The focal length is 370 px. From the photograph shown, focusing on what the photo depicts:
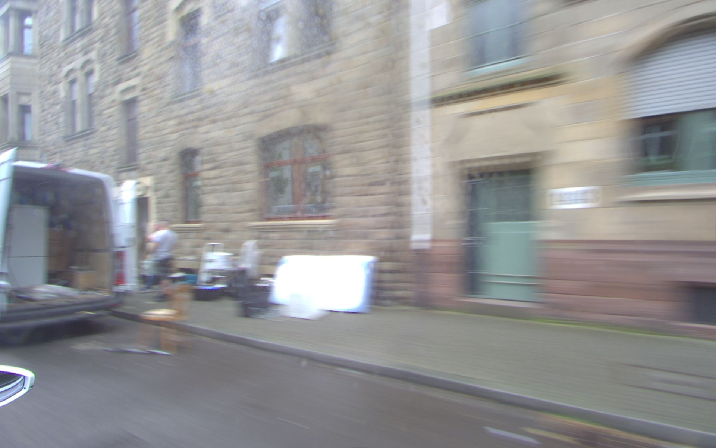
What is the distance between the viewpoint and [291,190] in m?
10.8

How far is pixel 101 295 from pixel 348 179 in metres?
4.72

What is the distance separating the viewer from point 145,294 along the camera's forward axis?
895 cm

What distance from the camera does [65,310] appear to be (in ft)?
17.8

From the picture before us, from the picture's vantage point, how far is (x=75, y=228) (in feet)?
23.6

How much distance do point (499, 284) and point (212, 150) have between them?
24.5ft

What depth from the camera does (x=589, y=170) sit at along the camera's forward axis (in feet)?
17.3

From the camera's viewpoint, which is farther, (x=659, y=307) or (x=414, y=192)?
(x=414, y=192)

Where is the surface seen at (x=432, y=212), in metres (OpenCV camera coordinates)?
(1.32, -0.31, 6.49)

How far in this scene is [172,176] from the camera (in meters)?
10.3

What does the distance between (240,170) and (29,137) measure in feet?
45.6

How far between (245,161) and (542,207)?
6.45 m

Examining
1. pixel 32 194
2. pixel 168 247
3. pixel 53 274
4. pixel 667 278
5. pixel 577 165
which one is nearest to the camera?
pixel 667 278

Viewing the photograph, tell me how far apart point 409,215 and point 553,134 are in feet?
8.54

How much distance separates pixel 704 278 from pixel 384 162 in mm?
4795

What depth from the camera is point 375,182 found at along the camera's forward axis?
684 centimetres

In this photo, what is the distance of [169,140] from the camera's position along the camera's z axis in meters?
10.4

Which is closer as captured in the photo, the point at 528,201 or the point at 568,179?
the point at 568,179

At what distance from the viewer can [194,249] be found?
980cm

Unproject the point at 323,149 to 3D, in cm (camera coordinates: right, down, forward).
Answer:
(-104, -235, 1103)

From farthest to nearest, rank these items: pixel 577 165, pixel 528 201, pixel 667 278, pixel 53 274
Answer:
pixel 53 274 > pixel 528 201 > pixel 577 165 > pixel 667 278

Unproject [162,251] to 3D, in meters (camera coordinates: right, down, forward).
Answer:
(-4.34, 0.44, 8.11)

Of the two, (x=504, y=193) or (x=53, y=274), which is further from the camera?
(x=53, y=274)
